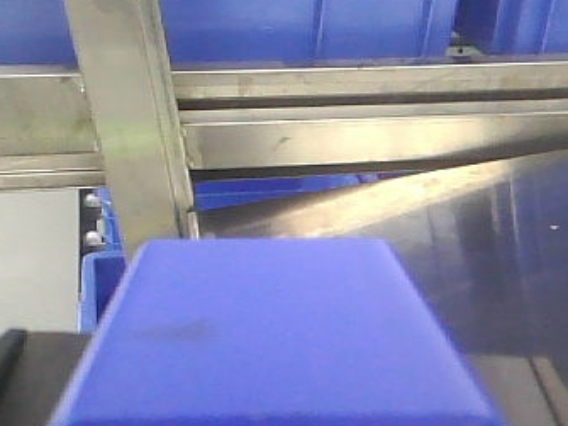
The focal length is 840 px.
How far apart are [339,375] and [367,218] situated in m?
0.556

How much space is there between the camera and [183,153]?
0.633 meters

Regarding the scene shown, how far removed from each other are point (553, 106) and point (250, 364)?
2.284 feet

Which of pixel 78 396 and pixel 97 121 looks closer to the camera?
pixel 78 396

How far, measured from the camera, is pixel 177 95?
66.8cm

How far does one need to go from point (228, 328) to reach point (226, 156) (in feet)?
1.860

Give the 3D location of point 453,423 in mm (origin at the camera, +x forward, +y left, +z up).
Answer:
(71, -14, -18)

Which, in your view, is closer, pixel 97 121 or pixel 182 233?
pixel 97 121

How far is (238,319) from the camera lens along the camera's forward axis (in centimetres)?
9.9

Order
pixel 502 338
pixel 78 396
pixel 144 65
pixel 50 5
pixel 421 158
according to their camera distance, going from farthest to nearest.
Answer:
1. pixel 421 158
2. pixel 50 5
3. pixel 144 65
4. pixel 502 338
5. pixel 78 396

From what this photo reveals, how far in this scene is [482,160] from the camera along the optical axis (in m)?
0.726

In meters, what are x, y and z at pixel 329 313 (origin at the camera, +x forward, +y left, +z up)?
(0.100, -0.005, -0.012)

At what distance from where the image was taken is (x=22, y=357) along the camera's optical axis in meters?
0.107

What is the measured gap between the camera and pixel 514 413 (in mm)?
98

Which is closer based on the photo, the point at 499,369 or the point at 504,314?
the point at 499,369

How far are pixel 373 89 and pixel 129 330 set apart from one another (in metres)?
0.632

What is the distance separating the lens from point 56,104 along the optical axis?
641 millimetres

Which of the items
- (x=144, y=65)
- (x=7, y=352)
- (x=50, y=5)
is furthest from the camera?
(x=50, y=5)

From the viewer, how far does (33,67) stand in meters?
0.643

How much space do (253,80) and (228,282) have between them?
0.575 meters

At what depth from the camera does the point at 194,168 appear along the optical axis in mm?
657

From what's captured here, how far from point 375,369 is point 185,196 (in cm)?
57.4

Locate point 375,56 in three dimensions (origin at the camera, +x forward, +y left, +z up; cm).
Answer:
(74.5, -8.0, 13.8)
